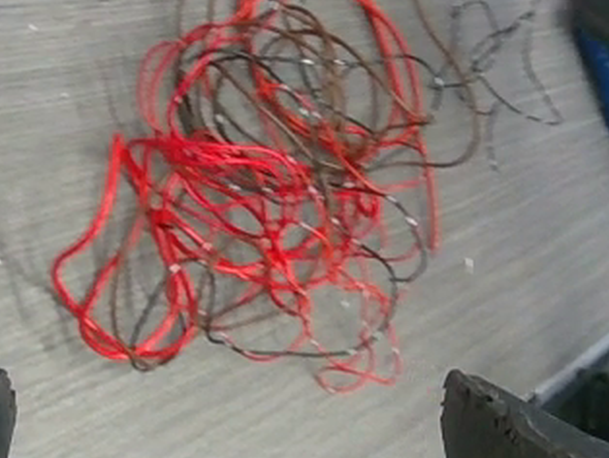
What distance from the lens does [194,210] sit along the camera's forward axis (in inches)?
12.14

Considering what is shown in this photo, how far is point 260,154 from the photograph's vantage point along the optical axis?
0.944 feet

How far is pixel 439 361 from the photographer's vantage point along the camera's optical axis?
1.384 feet

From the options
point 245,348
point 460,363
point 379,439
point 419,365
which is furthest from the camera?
point 460,363

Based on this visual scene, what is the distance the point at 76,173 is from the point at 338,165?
0.130 metres

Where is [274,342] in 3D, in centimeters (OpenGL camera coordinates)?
(-1.4, -5.1, -33.7)

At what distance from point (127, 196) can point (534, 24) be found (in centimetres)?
35.3

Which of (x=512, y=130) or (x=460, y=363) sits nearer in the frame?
(x=460, y=363)

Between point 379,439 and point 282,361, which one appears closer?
point 282,361

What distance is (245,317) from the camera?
0.327 metres

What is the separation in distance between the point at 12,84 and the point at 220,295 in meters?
0.117

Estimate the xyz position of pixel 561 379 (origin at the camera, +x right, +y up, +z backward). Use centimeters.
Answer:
(17.1, -10.1, -51.7)

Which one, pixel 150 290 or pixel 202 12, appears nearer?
pixel 150 290

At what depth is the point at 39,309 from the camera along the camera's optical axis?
0.854ft

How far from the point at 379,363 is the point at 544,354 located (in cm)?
16.6

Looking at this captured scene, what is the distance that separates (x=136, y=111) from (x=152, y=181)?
28mm

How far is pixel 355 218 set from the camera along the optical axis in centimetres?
37.7

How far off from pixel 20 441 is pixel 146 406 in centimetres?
5.2

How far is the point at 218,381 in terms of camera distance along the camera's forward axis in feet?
1.026

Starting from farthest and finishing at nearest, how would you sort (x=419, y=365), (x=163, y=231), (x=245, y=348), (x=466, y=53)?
(x=466, y=53)
(x=419, y=365)
(x=245, y=348)
(x=163, y=231)

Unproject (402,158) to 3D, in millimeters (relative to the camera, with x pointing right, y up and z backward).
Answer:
(52, 37, -418)

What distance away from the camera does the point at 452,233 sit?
0.444 m

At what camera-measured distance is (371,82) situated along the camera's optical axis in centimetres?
40.6
